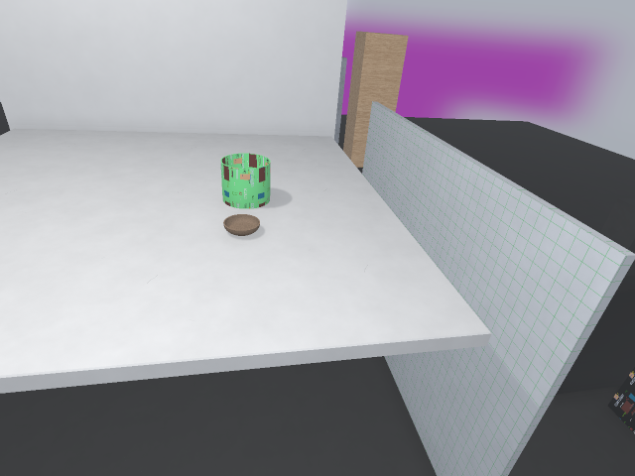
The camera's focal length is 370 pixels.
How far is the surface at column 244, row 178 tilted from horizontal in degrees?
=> 90
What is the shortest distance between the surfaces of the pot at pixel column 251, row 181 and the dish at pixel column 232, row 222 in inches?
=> 3
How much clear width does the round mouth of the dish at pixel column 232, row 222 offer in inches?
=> 3
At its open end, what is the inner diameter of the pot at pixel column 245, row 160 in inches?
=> 4
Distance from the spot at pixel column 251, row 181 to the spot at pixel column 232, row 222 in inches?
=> 4
